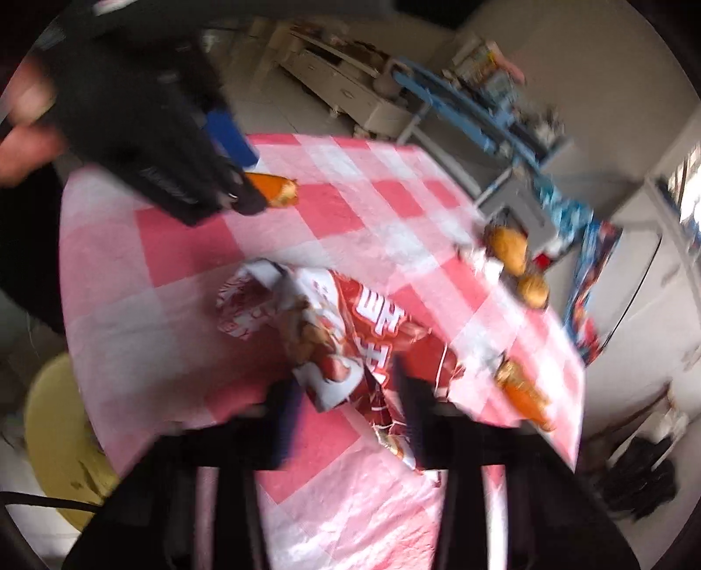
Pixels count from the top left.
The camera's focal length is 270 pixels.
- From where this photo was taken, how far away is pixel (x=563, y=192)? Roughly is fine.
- Approximately 94 centimeters.
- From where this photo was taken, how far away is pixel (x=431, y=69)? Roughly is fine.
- Approximately 120 centimeters.
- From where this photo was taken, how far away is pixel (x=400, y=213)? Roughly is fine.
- Approximately 26 centimeters.
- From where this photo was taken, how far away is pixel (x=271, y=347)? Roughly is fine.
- Approximately 13 centimeters.
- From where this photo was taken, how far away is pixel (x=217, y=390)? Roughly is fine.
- Approximately 10 centimeters.
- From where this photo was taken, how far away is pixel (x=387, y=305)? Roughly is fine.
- Approximately 14 centimeters.
